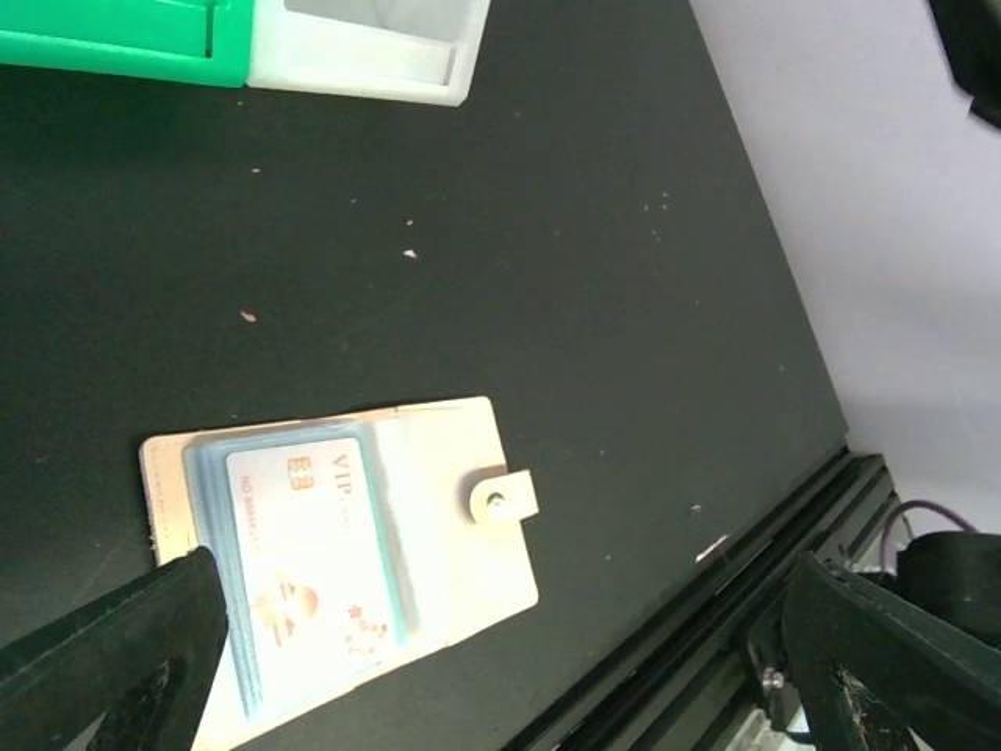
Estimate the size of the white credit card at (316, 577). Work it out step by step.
Real size ≈ 8.7 cm
Edges: (294, 445), (334, 684)
Size in the image = √((334 - 294)² + (684 - 445)²) = 242 px
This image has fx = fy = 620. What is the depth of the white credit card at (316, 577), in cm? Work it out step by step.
Depth = focal length · real size / size in the image = 620 · 8.7 / 242 = 22.3 cm
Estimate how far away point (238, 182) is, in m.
0.255
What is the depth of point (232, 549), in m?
0.205
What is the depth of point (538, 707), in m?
0.286
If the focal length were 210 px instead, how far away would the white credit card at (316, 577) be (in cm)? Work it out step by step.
Depth = focal length · real size / size in the image = 210 · 8.7 / 242 = 7.5 cm
